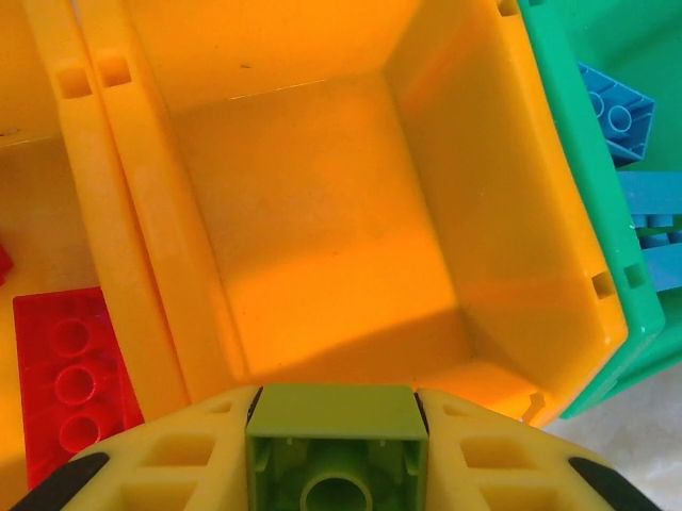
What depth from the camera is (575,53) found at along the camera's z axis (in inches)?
8.49

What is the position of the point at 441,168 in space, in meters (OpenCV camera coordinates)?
(0.044, -0.037, 0.171)

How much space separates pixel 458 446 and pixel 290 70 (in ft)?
0.510

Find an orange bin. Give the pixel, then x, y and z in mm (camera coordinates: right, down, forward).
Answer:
(321, 213), at (-5, -20, 183)

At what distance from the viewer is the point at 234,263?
0.173 m

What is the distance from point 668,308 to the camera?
0.175m

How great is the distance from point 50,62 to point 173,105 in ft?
0.254

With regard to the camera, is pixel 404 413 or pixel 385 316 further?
pixel 385 316

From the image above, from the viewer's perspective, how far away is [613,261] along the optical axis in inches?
4.72

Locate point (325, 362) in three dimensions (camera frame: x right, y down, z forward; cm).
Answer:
(-0.4, 4.4, 17.7)

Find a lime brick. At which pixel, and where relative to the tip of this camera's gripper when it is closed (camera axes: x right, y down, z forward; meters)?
[333,427], offset (-0.001, -0.007, -0.026)

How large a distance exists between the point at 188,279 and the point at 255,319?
79 millimetres

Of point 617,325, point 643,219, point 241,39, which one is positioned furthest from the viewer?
point 643,219

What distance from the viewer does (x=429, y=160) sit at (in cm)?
17.7

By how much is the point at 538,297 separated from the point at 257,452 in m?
0.109

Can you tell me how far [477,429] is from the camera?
0.233 ft

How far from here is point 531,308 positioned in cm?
14.3

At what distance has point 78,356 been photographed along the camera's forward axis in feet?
0.462

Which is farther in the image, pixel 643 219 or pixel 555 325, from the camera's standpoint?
pixel 643 219
